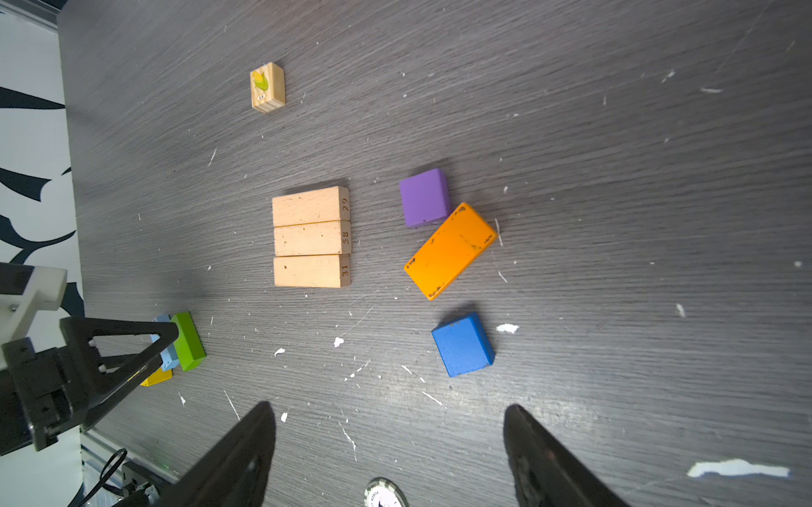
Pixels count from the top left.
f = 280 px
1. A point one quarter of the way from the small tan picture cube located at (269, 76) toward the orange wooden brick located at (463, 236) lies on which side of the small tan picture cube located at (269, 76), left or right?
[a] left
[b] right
b
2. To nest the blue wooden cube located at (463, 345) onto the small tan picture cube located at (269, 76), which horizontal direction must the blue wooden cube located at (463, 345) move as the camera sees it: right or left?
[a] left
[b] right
a
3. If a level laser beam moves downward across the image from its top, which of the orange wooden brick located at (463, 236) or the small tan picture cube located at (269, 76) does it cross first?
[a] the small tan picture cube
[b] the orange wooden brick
a
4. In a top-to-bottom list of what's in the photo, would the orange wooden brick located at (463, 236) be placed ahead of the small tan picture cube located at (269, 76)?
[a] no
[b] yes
a
